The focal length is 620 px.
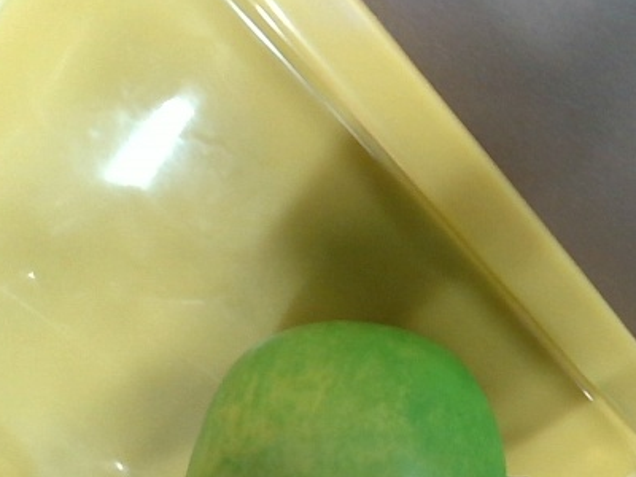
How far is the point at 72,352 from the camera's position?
19.2cm

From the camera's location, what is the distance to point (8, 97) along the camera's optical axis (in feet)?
0.505

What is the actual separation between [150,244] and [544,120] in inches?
4.12

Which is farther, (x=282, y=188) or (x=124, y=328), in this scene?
(x=124, y=328)

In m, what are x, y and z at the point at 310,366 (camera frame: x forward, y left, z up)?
(0.130, 0.001, -0.027)

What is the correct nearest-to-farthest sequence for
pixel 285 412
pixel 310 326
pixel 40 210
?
pixel 285 412 → pixel 310 326 → pixel 40 210

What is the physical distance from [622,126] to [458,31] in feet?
0.144

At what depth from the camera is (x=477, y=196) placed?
4.48 inches

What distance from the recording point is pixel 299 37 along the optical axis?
0.109m

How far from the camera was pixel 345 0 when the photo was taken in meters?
0.104

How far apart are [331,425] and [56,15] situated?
0.345ft

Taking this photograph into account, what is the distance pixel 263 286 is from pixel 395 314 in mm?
36

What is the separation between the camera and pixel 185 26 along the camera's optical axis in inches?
5.43

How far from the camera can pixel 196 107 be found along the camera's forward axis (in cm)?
14.7

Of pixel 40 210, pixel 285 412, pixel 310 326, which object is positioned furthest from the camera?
pixel 40 210

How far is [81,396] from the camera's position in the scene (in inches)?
7.88

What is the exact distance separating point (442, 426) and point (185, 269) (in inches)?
3.30

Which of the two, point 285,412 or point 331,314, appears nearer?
point 285,412

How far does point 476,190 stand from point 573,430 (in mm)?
103

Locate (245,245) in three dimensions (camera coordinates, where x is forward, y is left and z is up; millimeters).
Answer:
(164, 18, -2)

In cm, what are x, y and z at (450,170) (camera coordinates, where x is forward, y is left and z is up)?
(11.3, -2.5, 1.2)

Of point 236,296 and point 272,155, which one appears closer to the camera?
point 272,155

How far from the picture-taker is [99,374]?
0.194 m
